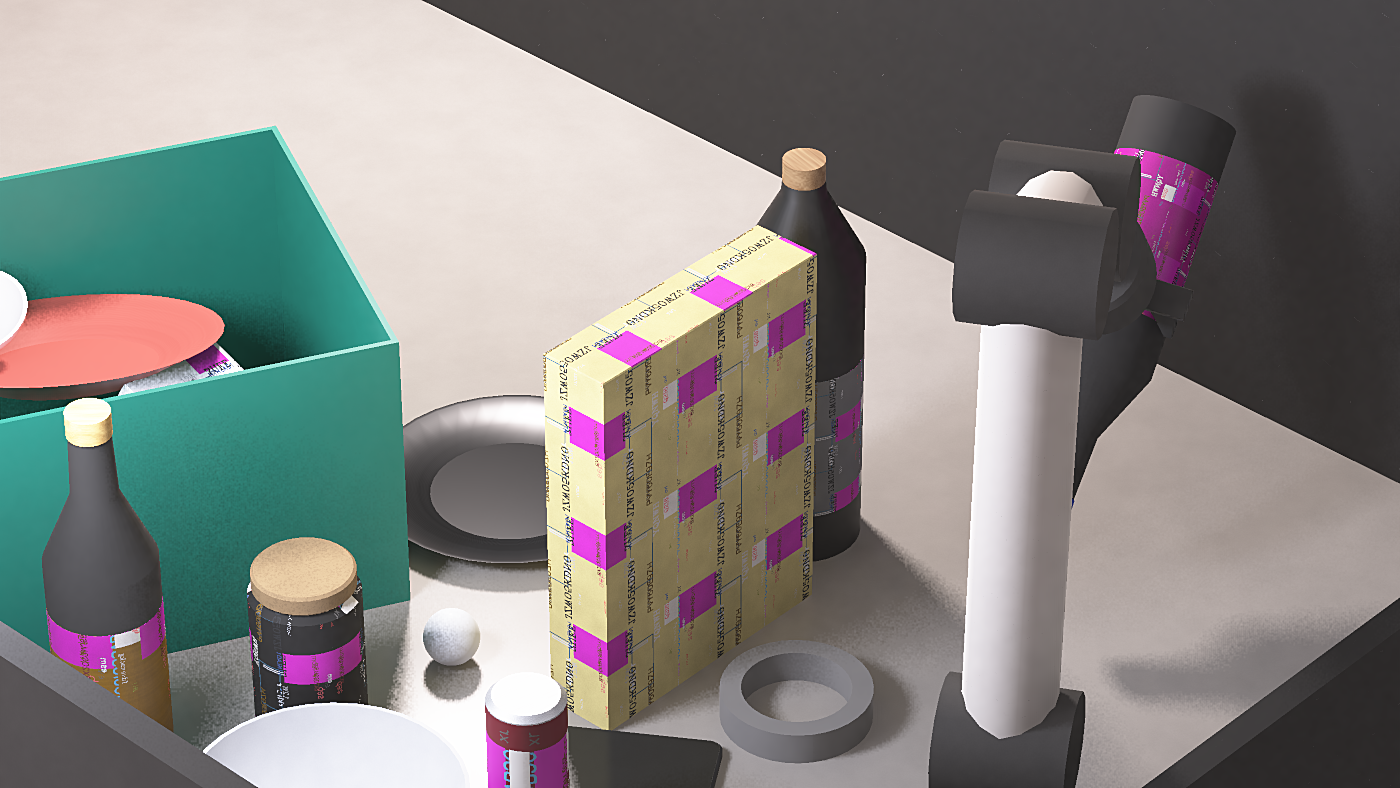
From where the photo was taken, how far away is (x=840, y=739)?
321.8cm

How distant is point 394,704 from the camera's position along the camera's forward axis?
3272 millimetres

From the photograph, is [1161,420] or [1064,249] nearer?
[1064,249]

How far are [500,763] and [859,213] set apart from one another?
2.765 feet

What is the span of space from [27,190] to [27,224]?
0.029 metres

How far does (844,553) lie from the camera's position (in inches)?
134.39

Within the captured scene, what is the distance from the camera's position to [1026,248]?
9.363ft

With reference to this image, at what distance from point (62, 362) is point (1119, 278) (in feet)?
2.577

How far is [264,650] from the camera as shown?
10.439ft

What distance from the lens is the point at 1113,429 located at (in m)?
3.540

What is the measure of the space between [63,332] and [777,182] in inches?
26.33

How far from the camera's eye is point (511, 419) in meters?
3.532

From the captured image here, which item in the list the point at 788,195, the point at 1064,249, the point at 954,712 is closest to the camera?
the point at 1064,249

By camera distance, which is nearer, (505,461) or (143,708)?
(143,708)

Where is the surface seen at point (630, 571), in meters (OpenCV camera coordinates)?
(-0.046, 0.119, 3.189)

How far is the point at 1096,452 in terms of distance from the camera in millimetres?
3516

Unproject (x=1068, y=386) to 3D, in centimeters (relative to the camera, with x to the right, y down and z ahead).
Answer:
(22.5, -0.5, 291.2)
